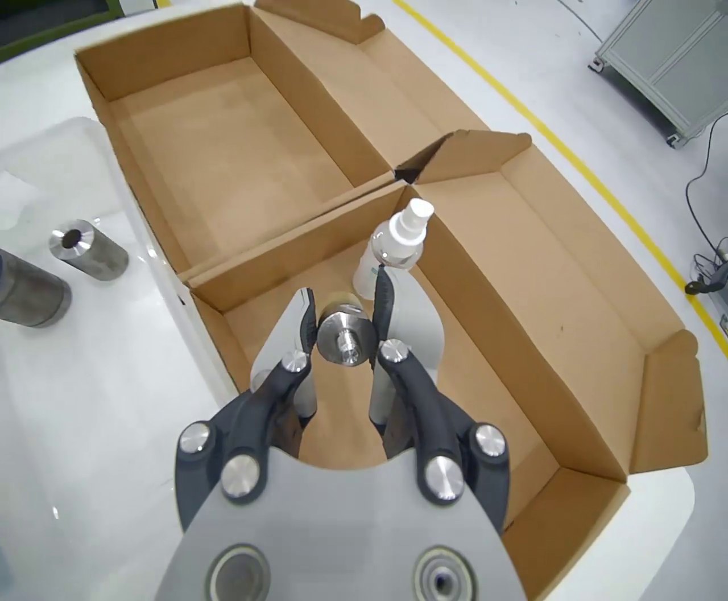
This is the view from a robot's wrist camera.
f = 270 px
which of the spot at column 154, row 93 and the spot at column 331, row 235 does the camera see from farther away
Farther: the spot at column 154, row 93

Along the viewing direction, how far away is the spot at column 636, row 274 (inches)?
I'd say 12.9 inches.

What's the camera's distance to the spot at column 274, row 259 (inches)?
It's about 9.3 inches away.

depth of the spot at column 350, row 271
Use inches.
11.6 inches, roughly.

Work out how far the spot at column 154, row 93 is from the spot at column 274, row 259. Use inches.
I get 12.3 inches.

